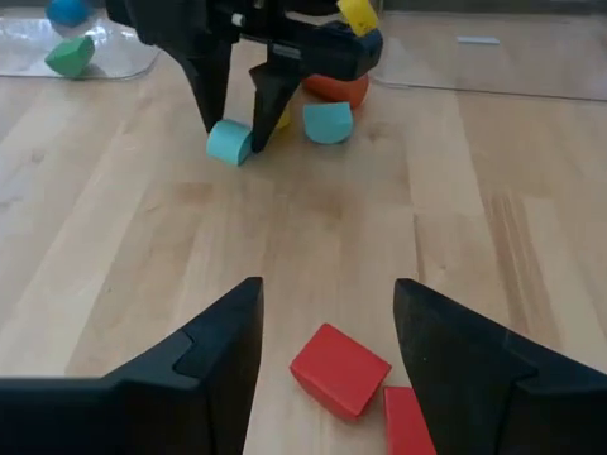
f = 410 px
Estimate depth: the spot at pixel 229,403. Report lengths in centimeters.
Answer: 7.1cm
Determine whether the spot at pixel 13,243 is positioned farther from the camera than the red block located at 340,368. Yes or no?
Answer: yes
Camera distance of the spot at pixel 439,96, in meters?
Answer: 0.356m
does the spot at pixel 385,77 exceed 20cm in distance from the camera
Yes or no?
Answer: yes
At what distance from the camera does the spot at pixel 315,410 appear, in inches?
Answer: 7.7in
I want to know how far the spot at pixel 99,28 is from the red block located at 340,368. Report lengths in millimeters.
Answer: 459mm
